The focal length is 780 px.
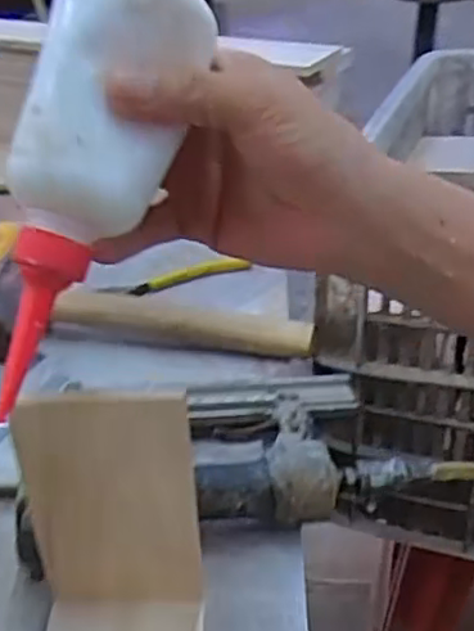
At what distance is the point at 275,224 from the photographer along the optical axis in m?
0.323

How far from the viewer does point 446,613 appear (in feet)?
3.014

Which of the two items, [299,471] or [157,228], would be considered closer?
[157,228]

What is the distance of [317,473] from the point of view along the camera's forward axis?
1.569ft

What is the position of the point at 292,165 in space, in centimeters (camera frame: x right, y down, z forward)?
(2.0, -5.6, 30.1)

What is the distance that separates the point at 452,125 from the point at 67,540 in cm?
87.7

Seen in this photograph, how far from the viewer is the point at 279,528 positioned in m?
0.495

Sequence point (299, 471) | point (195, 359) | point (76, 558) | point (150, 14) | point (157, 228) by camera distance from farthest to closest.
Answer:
point (195, 359) → point (299, 471) → point (76, 558) → point (157, 228) → point (150, 14)

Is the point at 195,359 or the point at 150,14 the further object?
the point at 195,359

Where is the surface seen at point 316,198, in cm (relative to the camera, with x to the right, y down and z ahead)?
(3.0, -4.5, 31.2)

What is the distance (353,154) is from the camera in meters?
0.306

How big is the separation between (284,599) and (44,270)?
0.883 feet

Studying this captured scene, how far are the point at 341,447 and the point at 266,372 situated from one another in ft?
0.434

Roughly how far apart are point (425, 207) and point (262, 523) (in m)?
0.252

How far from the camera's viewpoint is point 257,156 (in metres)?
0.304

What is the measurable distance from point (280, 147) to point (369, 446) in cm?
45.5

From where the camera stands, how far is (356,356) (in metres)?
0.663

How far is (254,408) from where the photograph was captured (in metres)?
0.556

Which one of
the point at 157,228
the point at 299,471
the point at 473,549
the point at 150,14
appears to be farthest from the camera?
the point at 473,549

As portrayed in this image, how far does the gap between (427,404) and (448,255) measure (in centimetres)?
35.7

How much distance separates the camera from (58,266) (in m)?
0.293

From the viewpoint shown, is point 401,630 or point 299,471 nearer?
point 299,471

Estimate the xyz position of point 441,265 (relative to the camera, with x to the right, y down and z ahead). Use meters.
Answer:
(0.083, -0.020, 0.333)
